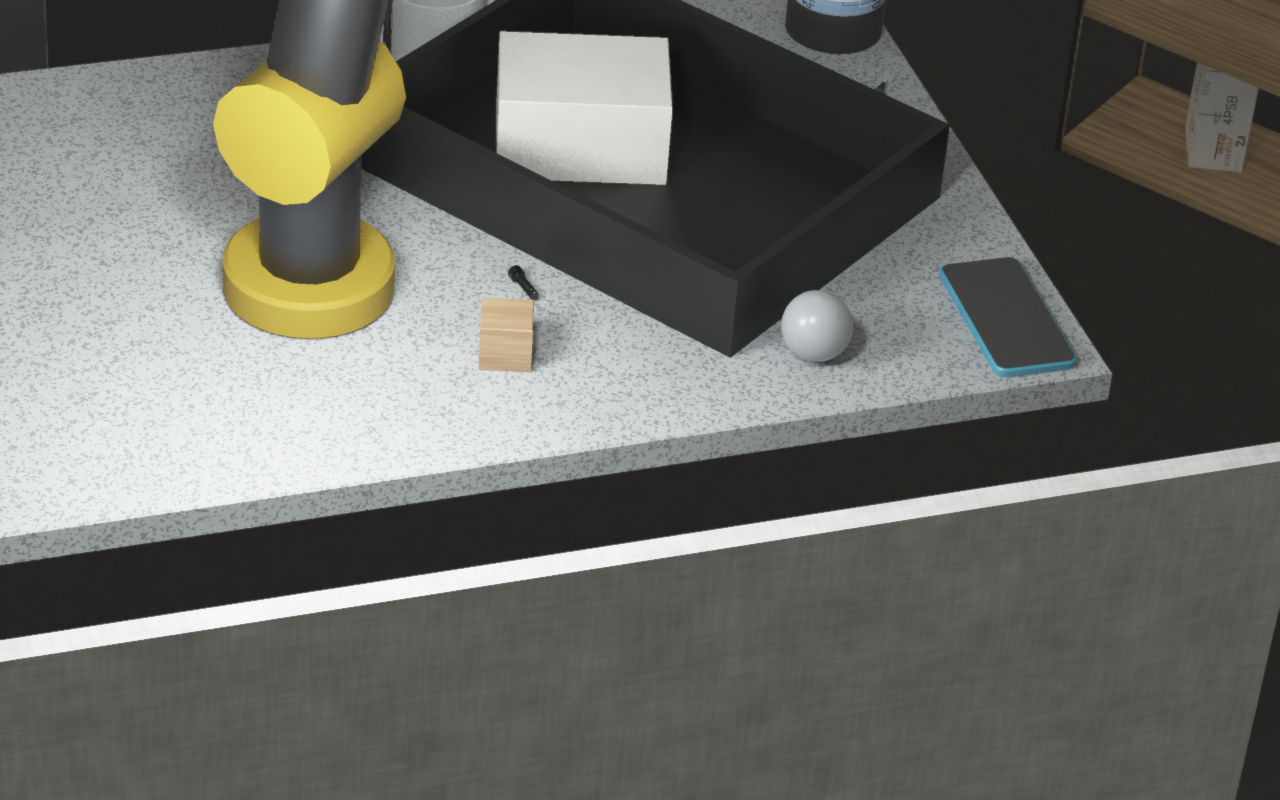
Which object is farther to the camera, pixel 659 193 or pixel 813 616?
pixel 659 193

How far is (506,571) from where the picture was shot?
2.451 meters

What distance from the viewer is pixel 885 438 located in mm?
4040

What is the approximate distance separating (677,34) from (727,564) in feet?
2.635

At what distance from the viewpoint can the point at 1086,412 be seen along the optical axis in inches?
161.43

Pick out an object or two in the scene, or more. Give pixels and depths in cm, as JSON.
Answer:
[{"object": "phone", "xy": [1007, 317], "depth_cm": 294.1}, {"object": "cube", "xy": [506, 334], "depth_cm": 283.4}]

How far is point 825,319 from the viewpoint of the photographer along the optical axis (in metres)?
2.855

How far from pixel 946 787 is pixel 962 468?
4.343 feet

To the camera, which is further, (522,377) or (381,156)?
(381,156)

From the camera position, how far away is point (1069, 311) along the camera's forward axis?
9.734ft

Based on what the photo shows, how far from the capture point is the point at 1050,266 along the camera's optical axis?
4318 millimetres

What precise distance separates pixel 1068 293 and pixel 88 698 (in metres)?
2.099

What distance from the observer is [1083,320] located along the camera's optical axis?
4.237 m

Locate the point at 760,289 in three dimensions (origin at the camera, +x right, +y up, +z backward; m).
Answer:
(0.095, 0.088, -2.881)

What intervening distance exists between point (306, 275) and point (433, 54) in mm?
304

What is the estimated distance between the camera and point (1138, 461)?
4037 millimetres

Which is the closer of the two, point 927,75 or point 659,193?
point 659,193

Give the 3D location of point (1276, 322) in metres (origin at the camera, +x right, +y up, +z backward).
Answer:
(0.745, 0.091, -4.258)
